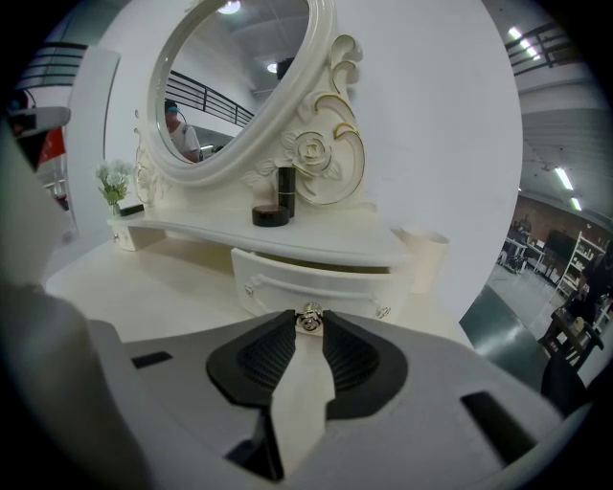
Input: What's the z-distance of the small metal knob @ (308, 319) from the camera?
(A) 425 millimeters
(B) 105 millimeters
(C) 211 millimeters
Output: (B)
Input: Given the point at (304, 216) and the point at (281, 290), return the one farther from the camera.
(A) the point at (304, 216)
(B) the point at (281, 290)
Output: (A)
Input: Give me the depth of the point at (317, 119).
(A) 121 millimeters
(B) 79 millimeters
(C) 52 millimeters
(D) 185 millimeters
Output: (D)
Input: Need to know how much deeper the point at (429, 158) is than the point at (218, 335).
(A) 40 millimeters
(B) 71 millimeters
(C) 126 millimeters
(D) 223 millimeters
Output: (C)
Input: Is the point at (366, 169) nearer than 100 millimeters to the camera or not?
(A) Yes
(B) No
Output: (B)
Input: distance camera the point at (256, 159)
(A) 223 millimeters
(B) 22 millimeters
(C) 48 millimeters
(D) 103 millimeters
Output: (A)
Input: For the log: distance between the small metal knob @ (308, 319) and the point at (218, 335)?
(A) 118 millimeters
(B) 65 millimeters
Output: (B)
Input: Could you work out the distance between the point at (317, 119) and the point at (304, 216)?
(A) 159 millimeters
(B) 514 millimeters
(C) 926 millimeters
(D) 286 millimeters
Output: (A)
